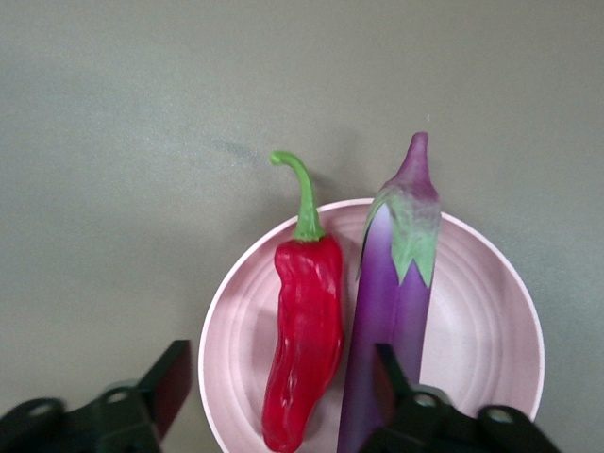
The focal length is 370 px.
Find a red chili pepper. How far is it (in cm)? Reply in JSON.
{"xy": [309, 261], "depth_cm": 18.6}
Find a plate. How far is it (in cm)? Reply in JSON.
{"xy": [483, 346], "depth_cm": 22.5}
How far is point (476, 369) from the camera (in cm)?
22.7
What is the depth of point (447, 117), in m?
0.22
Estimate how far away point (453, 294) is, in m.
0.22
